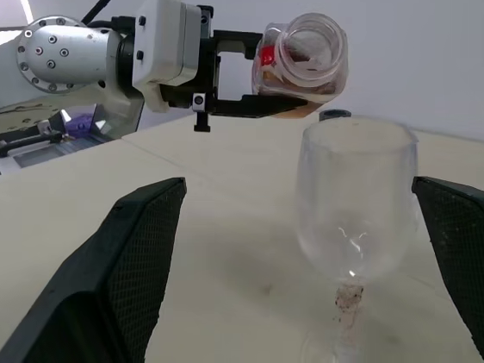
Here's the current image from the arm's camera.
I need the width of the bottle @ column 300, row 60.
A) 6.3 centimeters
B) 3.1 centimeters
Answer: A
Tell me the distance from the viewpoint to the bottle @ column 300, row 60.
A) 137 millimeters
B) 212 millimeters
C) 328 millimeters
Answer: B
